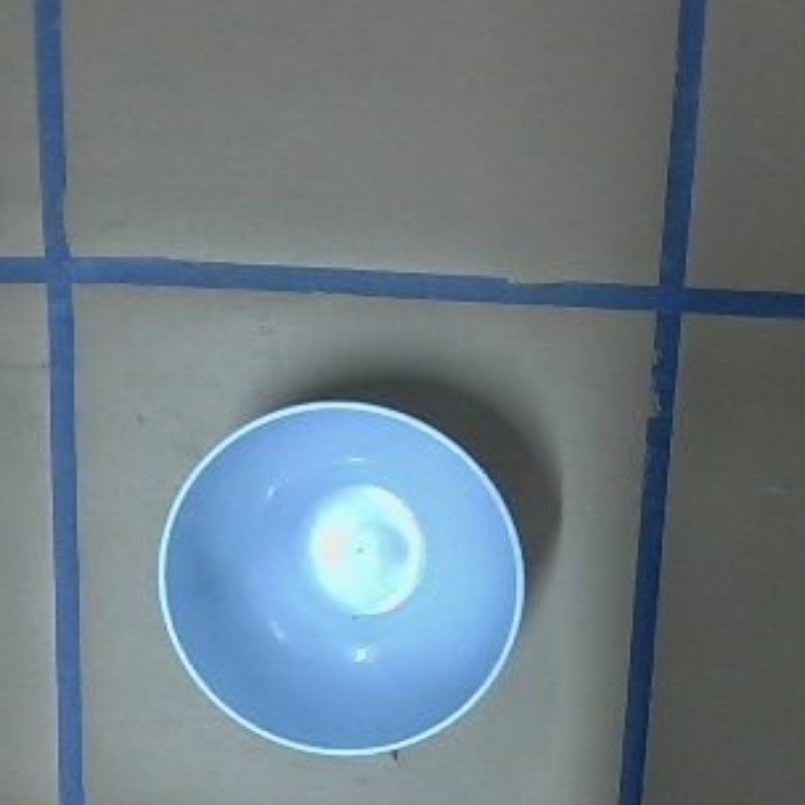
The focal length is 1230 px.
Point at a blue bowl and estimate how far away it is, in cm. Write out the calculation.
Location: (337, 549)
Edges: (160, 578), (522, 578)
Size in the image = 522 - 160 = 362 px
Actual size ≈ 13.4 cm
Depth = focal length × actual size / size in the image = 1230 × 13.4 / 362 = 45.5 cm
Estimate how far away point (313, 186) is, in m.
0.467
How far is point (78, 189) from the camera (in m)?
0.467
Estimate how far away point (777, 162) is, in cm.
46.5
